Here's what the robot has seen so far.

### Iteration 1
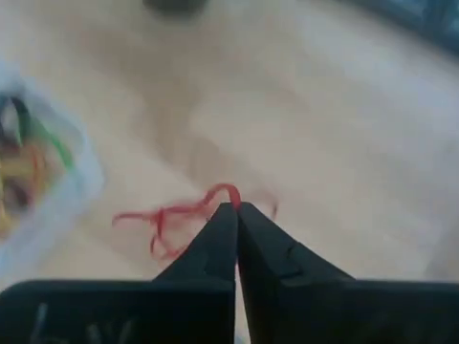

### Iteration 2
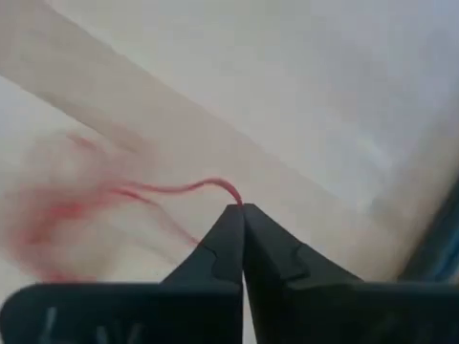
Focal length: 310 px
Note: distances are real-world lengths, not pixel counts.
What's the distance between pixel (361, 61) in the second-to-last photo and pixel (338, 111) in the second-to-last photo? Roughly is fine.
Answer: 74 millimeters

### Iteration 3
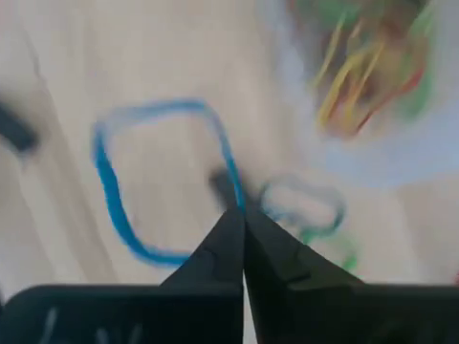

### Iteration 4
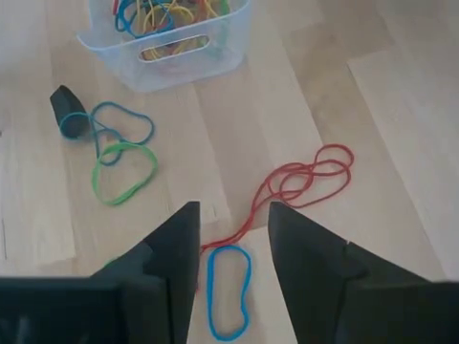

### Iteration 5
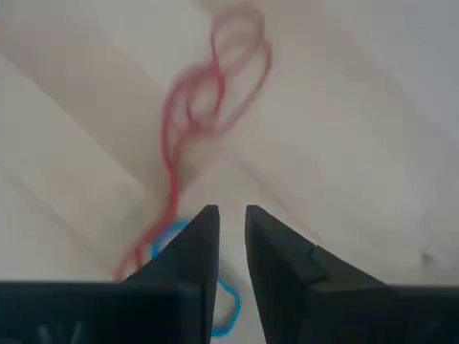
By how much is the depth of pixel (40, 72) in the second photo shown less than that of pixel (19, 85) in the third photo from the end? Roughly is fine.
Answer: 51 millimeters
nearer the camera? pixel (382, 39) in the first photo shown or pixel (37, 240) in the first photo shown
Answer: pixel (37, 240) in the first photo shown
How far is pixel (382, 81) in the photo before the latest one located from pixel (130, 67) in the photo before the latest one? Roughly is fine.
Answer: 221 millimeters
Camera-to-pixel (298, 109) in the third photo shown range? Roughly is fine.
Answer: 247 millimeters
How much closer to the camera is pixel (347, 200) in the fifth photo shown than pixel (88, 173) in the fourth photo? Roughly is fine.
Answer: 94 millimeters
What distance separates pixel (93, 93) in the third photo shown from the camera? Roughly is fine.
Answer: 229 millimeters
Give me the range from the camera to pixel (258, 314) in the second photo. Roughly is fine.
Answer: 78 millimeters
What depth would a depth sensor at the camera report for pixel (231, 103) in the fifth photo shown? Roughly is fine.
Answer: 175 millimeters
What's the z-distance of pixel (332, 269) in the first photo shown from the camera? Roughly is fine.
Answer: 66 millimeters
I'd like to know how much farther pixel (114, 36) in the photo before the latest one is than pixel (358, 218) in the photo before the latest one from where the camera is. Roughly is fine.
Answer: 60 millimeters
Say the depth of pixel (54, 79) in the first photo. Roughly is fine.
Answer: 316 millimeters
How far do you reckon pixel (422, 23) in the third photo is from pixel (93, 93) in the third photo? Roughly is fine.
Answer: 244 millimeters
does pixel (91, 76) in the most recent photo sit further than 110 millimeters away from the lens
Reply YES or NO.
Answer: YES
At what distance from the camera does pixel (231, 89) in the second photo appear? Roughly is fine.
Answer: 200 millimeters
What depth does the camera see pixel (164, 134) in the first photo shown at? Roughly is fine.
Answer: 308 millimeters
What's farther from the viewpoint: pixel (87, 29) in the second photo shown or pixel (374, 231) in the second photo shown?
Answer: pixel (374, 231) in the second photo shown
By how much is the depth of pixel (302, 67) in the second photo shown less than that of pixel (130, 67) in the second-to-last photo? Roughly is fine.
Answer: 42 millimeters
